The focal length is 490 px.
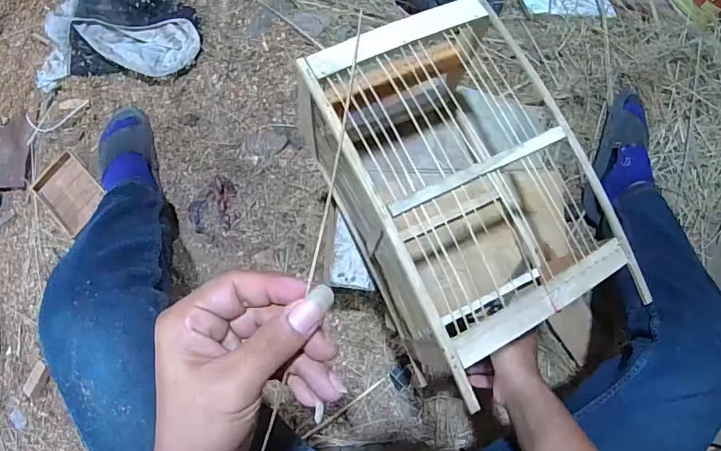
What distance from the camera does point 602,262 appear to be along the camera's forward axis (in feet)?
1.403

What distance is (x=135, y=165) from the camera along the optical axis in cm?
84.4

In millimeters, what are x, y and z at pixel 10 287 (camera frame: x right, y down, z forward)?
(-735, 110, 845)

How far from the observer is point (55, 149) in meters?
0.863

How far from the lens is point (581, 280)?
0.422 m

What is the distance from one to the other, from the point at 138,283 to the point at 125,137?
0.506m

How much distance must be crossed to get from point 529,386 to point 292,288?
1.059 ft

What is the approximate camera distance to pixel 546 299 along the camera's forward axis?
416mm

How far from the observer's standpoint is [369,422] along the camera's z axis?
0.789m

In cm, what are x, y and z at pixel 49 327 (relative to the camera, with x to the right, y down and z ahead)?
(-28.2, 8.7, 37.7)

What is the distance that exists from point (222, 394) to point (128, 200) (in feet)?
1.780

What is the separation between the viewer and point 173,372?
235mm

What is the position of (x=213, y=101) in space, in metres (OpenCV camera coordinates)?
(-0.277, -0.248, 0.910)

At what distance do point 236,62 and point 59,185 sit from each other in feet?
1.414

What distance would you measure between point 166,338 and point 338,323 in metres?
0.597

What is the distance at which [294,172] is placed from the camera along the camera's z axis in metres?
0.882

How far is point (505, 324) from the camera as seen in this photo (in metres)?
0.410
